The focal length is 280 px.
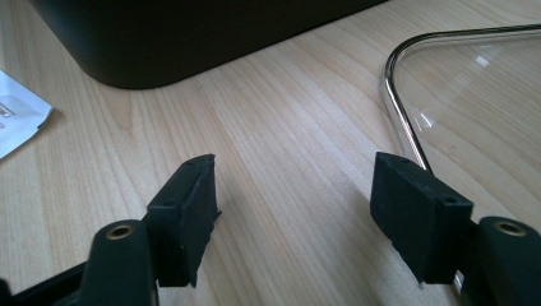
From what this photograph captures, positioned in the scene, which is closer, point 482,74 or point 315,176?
point 315,176

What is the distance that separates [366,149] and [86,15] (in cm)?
12.2

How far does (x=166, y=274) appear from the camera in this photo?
0.062 meters

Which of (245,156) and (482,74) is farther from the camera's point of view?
(482,74)

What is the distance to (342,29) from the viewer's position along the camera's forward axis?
0.161 metres

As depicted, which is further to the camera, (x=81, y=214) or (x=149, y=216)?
(x=81, y=214)

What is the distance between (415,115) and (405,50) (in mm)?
41

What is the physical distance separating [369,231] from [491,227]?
0.047 meters

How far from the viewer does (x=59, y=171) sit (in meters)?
0.116

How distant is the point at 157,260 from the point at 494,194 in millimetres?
122

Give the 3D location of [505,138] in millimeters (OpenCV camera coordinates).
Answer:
(104, -6, 121)

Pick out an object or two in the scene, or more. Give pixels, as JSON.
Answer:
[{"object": "glass lid", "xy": [472, 96]}]

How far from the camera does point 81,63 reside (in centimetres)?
13.4

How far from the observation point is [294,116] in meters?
0.129

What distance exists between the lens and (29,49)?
0.157 metres

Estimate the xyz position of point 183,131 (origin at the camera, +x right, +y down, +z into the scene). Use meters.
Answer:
(-0.039, -0.009, 0.125)

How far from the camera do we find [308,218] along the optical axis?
10.4cm

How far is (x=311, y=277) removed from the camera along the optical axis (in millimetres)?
94
